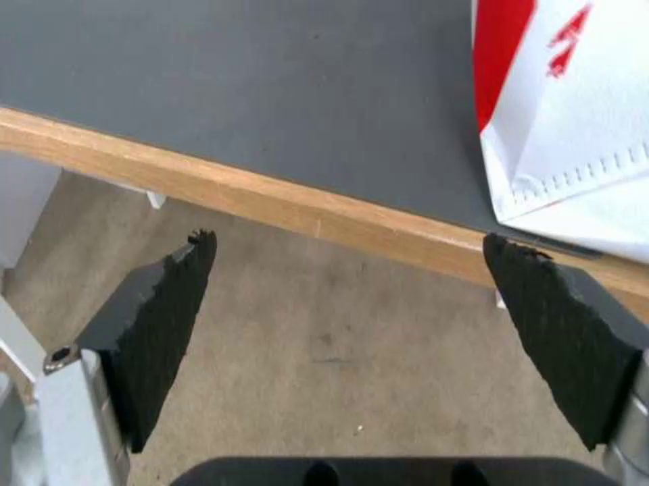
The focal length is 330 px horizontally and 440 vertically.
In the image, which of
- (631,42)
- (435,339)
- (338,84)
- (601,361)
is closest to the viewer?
(601,361)

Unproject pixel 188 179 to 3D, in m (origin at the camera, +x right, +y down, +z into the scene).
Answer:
(-0.093, -0.034, 0.223)

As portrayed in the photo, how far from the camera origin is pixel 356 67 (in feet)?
0.978

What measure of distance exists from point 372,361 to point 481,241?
0.802 m

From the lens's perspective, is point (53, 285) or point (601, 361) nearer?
point (601, 361)

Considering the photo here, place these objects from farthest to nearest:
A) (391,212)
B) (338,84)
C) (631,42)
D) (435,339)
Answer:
(435,339) → (338,84) → (391,212) → (631,42)

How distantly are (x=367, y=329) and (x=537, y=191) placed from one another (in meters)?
0.857

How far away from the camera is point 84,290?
3.321 ft

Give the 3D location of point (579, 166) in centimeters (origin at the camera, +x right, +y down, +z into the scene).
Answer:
(12.8, -3.1, 16.6)

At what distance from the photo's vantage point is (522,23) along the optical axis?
162 millimetres

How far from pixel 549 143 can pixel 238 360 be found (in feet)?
2.925

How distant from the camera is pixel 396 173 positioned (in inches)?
8.84

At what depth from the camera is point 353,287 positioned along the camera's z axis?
1.088 meters

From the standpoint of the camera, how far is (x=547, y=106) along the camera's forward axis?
15.9 centimetres

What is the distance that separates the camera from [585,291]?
0.088m

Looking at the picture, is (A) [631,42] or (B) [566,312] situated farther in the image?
(A) [631,42]

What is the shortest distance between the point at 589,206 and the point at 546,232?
0.022 meters

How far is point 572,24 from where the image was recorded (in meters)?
0.141

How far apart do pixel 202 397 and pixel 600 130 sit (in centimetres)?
91.5

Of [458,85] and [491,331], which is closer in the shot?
[458,85]

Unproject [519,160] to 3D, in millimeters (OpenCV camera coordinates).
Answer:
(105, -35, 179)

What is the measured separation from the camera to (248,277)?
1.087 meters

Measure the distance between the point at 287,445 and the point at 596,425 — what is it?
839 millimetres
